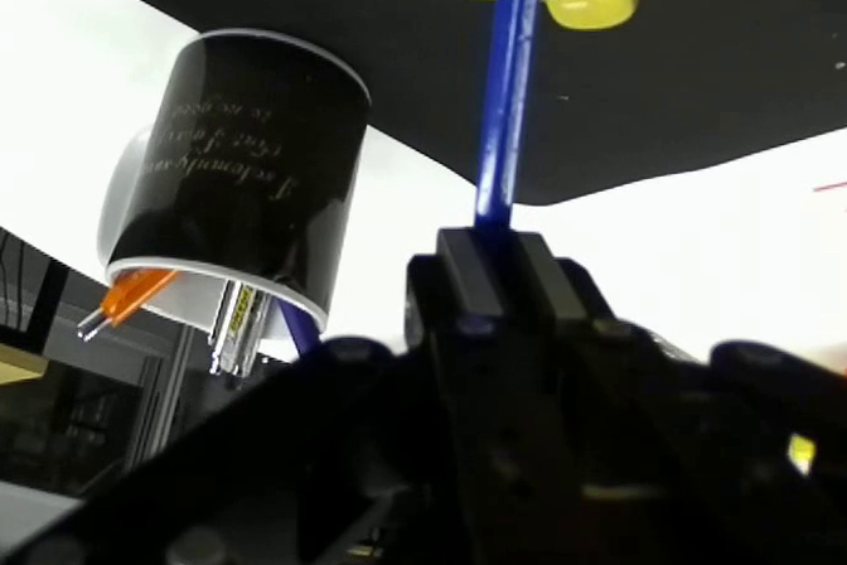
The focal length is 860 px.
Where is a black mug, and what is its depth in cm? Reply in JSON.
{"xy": [250, 165], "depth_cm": 31.4}
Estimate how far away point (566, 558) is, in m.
0.078
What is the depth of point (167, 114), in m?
0.341
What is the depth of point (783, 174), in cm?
36.6
